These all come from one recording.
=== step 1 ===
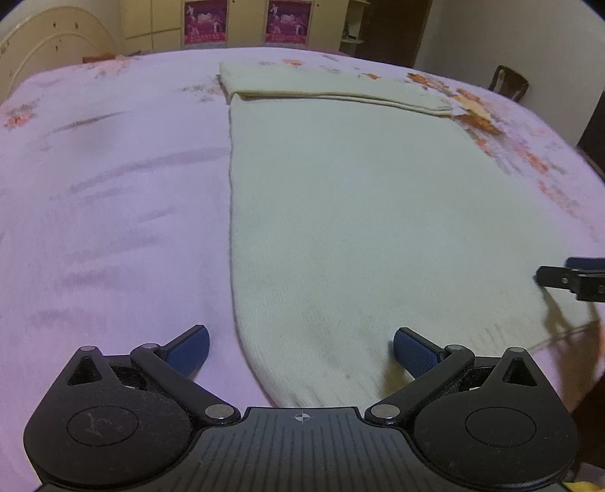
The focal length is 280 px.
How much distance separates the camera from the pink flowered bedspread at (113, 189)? 7.7 in
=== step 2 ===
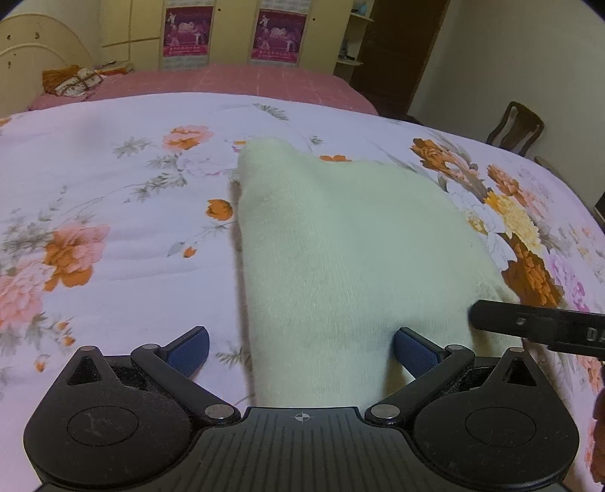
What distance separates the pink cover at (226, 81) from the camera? 45.8 in
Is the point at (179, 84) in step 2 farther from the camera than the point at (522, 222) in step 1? Yep
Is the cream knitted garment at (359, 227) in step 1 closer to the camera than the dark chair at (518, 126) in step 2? Yep
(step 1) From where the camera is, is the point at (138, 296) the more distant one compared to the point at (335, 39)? Nope
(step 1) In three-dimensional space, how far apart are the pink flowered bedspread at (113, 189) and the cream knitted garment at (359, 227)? 8.1 in
